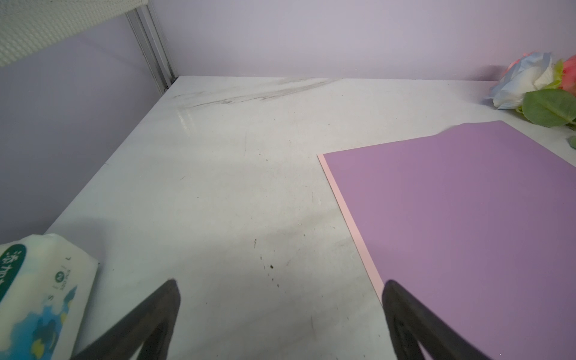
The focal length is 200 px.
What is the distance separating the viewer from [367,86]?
0.354 metres

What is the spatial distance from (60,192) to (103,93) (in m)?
0.140

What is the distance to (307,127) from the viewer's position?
285 mm

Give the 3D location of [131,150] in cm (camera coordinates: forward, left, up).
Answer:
(26.9, 20.2, 3.4)

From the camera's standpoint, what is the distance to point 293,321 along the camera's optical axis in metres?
0.143

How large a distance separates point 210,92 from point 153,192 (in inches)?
8.19

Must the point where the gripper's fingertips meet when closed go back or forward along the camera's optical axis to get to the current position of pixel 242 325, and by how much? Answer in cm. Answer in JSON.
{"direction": "forward", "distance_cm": 4.9}

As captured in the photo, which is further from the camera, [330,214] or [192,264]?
[330,214]

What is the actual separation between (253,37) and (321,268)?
1.220ft

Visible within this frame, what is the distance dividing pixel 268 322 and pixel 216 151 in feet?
0.615

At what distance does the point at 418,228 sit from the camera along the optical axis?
0.182 metres

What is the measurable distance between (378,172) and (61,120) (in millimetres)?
371

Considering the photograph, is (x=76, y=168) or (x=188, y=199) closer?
(x=188, y=199)

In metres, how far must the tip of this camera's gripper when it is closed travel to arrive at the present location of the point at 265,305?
0.068

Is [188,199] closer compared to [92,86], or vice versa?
[188,199]

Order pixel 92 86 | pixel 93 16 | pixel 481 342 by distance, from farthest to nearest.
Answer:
pixel 92 86 > pixel 93 16 > pixel 481 342

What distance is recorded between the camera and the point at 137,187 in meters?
0.228

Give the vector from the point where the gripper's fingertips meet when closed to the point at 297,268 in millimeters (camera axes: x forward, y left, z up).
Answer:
(71, -12, -19)

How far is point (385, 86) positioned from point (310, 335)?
0.364 metres

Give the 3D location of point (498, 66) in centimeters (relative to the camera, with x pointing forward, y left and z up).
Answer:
(36.3, -38.4, 18.6)

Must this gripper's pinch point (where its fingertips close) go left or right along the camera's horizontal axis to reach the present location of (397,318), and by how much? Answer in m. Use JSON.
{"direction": "right", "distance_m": 0.048}

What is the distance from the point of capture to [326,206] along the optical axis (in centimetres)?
20.1

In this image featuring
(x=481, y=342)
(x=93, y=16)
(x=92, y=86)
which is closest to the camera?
(x=481, y=342)

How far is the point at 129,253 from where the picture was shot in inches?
7.04

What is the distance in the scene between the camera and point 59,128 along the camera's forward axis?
0.769ft

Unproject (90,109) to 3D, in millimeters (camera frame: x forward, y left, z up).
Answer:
(269, 257, 85)

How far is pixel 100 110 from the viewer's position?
28.3 centimetres
